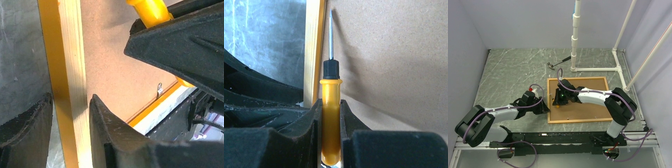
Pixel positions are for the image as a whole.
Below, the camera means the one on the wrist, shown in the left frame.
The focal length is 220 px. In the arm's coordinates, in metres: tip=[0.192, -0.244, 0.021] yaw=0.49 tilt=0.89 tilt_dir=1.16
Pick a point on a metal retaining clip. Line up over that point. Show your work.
Metal retaining clip: at (159, 89)
Going straight down, the gripper lands at: (70, 97)
Error right in the picture ~ 0.140 m
Error up in the picture ~ -0.043 m (measured parallel to the ground, though from here the point appears above the landing spot)
Picture right, in the arm's axes = (cos(yaw), sin(yaw)) = (cos(0.49), sin(0.49)) = (0.882, 0.471)
Picture up, in the arm's axes = (-sin(yaw), cos(yaw)) = (-0.471, 0.882)
Move = error right * picture right + error up * picture up = 0.140 * (0.882, 0.471) + (-0.043) * (-0.471, 0.882) = (0.144, 0.028) m
Target = tip + move = (0.192, -0.244) + (0.144, 0.028) = (0.336, -0.216) m
Length of the move = sqrt(0.144**2 + 0.028**2) = 0.147 m
Already lined up (within 0.02 m)? 0.147 >= 0.02, so no
